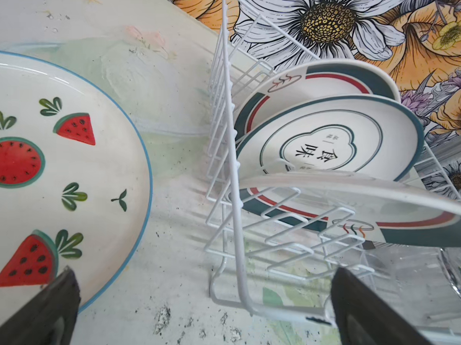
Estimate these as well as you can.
| left or right from the fingertips to the dish rack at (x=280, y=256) | Right. |
| fingertips to the dish rack along approach axis | 14.7 cm. |
